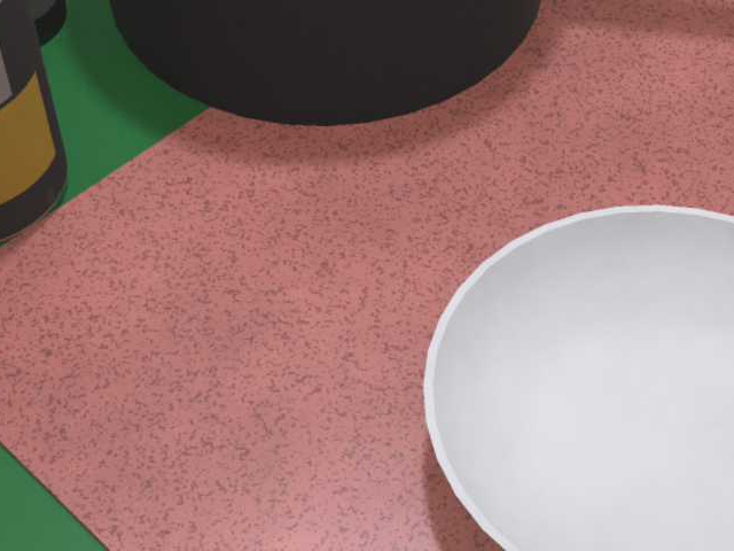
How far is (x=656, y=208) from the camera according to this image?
54.5cm

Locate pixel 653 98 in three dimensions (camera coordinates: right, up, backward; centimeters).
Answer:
(11.8, 7.3, -62.9)

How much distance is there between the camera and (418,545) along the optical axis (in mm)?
498

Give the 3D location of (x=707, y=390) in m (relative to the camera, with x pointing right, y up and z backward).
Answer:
(0.118, -0.040, -0.530)

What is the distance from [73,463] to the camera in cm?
52.0

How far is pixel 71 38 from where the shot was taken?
66.1 cm

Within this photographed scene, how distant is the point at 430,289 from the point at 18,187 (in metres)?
0.16

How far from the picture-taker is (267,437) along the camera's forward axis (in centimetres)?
52.6

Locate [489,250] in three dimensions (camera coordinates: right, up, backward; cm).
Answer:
(4.6, 0.9, -57.8)

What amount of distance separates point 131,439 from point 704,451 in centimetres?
19.5

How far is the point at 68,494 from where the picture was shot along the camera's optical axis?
0.51 m

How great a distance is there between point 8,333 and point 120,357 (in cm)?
4.4

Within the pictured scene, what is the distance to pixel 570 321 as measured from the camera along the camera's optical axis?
0.54m

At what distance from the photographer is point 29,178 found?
568mm

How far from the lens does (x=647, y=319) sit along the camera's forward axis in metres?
0.55

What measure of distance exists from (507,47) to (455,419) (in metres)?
0.20
